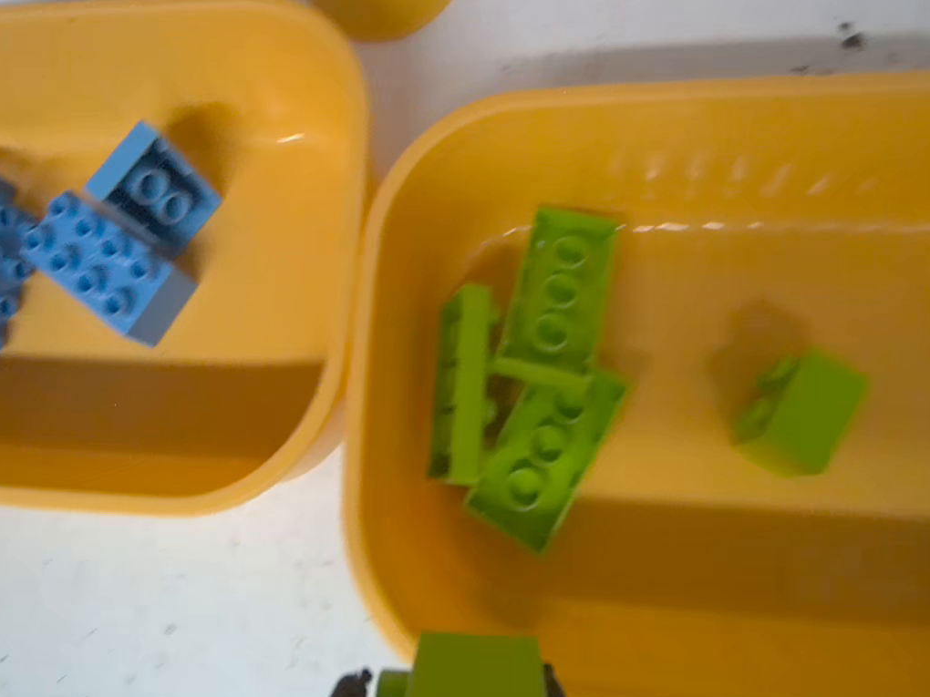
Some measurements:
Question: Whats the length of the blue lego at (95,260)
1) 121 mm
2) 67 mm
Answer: 2)

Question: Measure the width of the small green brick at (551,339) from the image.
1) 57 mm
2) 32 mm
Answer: 2)

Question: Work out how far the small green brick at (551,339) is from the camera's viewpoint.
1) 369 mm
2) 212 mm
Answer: 2)

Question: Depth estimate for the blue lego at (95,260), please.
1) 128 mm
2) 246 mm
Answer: 2)

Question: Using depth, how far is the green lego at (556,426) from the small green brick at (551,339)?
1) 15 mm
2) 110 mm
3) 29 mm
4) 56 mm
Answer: 3)

